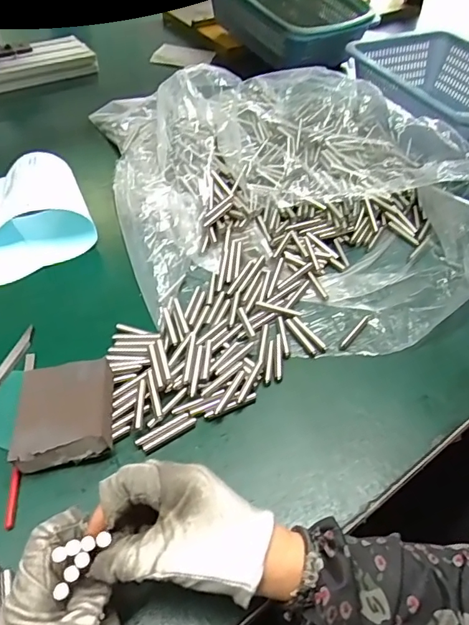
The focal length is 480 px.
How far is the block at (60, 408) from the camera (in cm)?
39.0
